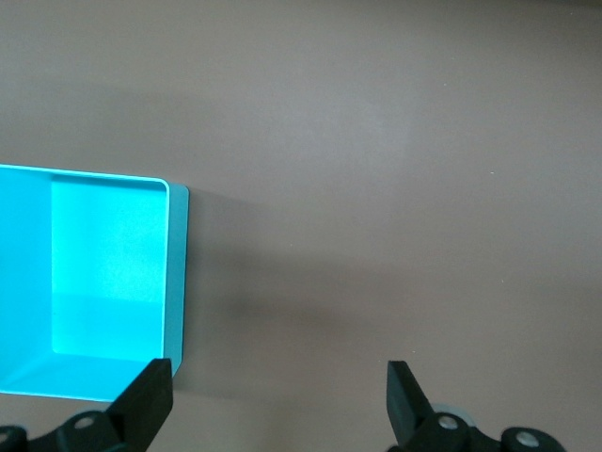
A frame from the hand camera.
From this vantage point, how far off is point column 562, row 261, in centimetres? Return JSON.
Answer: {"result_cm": 57.6}
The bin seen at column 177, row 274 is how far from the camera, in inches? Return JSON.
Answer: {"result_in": 21.4}
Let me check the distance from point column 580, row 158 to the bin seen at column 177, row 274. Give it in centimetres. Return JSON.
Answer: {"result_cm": 64.0}
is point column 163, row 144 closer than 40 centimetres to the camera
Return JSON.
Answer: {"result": false}
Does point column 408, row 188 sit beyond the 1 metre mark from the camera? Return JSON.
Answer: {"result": false}
